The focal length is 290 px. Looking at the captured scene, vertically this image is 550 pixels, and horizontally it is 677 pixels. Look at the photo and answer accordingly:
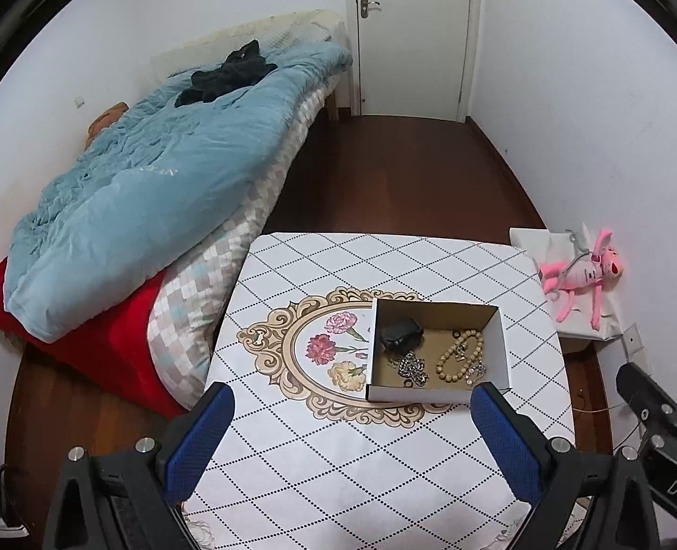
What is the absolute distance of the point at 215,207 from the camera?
0.508 m

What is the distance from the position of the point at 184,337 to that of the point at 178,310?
47 millimetres

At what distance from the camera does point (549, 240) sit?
80.2 centimetres

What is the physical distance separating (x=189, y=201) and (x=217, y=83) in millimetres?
1102

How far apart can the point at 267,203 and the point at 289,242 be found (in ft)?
0.617

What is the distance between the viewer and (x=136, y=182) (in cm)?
41.9

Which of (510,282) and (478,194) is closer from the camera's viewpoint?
(510,282)

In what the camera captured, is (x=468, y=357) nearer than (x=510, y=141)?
Yes

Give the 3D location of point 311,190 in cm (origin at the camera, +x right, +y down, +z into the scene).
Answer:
(-13.6, -42.1, 138.3)

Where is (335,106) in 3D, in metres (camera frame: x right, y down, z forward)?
(-0.033, -1.269, 1.890)

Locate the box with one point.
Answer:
(435, 394)

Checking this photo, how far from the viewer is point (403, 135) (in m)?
1.763

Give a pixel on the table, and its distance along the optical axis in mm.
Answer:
(349, 488), 277 mm

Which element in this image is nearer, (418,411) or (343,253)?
(418,411)

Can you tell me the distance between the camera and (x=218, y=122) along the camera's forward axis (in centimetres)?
60.8

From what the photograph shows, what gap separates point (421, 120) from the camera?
1.970 metres

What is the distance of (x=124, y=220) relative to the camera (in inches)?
15.02

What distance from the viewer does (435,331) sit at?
401 millimetres

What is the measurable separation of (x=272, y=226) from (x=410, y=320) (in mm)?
994
